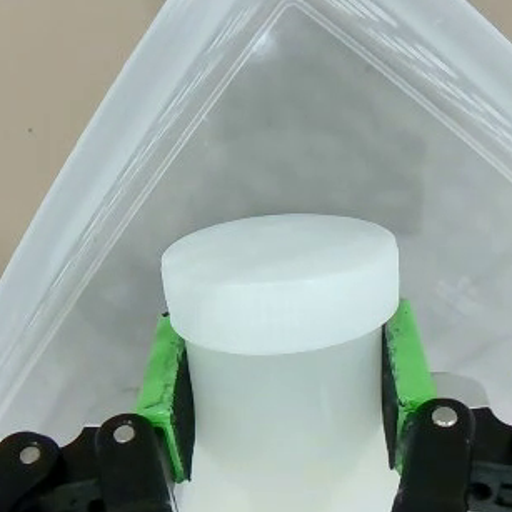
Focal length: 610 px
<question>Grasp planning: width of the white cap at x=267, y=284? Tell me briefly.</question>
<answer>Around 4.7cm across.</answer>
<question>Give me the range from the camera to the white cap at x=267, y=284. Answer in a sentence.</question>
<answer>The white cap at x=267, y=284 sits about 11.1cm away.</answer>
